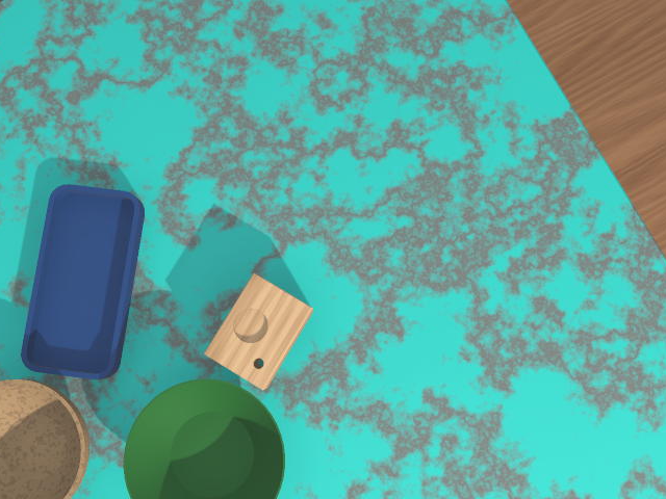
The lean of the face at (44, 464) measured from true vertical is 90°.
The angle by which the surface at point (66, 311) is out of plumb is 90°.
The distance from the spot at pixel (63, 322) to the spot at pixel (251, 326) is 0.133 m.
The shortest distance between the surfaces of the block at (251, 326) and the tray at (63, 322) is 0.060 m.
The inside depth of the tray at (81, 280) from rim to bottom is 0.011 m.
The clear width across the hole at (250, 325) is 0.022 m.
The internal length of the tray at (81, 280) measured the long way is 0.120 m.
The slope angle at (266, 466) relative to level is 56°.
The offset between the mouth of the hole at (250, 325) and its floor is 0.003 m.
